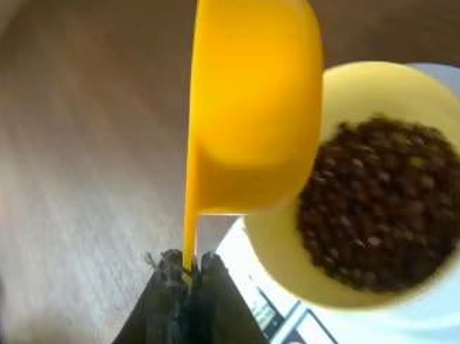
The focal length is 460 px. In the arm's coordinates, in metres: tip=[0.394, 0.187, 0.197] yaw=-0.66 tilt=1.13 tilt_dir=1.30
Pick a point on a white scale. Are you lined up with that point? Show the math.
White scale: at (452, 326)
Spot straight below the gripper: (438, 342)
Gap right in the picture ≈ 0.009 m
Gap up in the picture ≈ 0.006 m
Picture right, in the arm's axes = (cos(yaw), sin(yaw)) = (cos(-0.66), sin(-0.66)) = (0.790, -0.613)
Picture up, in the arm's axes = (-sin(yaw), cos(yaw)) = (0.613, 0.790)
Move = gap right * picture right + gap up * picture up = 0.009 * (0.790, -0.613) + 0.006 * (0.613, 0.790) = (0.011, -0.001) m
Target = tip + move = (0.394, 0.187) + (0.011, -0.001) = (0.405, 0.186) m
Distance to move = sqrt(0.011^2 + (-0.001)^2) = 0.011 m
Lined up (within 0.02 m)? 0.011 < 0.02, so yes
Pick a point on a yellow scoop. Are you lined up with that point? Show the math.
Yellow scoop: at (256, 43)
Spot straight below the gripper: (438, 342)
Gap right in the picture ≈ 0.023 m (measured parallel to the ground, though from here the point appears left of the landing spot)
Gap up in the picture ≈ 0.046 m
Picture right, in the arm's axes = (cos(yaw), sin(yaw)) = (cos(-0.66), sin(-0.66)) = (0.790, -0.613)
Picture up, in the arm's axes = (-sin(yaw), cos(yaw)) = (0.613, 0.790)
Move = gap right * picture right + gap up * picture up = 0.023 * (0.790, -0.613) + 0.046 * (0.613, 0.790) = (0.046, 0.022) m
Target = tip + move = (0.394, 0.187) + (0.046, 0.022) = (0.440, 0.209) m
Distance to move = sqrt(0.046^2 + 0.022^2) = 0.051 m
Lined up (within 0.02 m)? 0.051 >= 0.02, so no
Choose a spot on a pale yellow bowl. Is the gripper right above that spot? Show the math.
Pale yellow bowl: at (370, 87)
Spot straight below the gripper: (438, 342)
Gap right in the picture ≈ 0.007 m (measured parallel to the ground, though from here the point appears left of the landing spot)
Gap up in the picture ≈ 0.116 m
Picture right, in the arm's axes = (cos(yaw), sin(yaw)) = (cos(-0.66), sin(-0.66)) = (0.790, -0.613)
Picture up, in the arm's axes = (-sin(yaw), cos(yaw)) = (0.613, 0.790)
Move = gap right * picture right + gap up * picture up = 0.007 * (0.790, -0.613) + 0.116 * (0.613, 0.790) = (0.077, 0.087) m
Target = tip + move = (0.394, 0.187) + (0.077, 0.087) = (0.471, 0.274) m
Distance to move = sqrt(0.077^2 + 0.087^2) = 0.116 m
Lined up (within 0.02 m)? 0.116 >= 0.02, so no
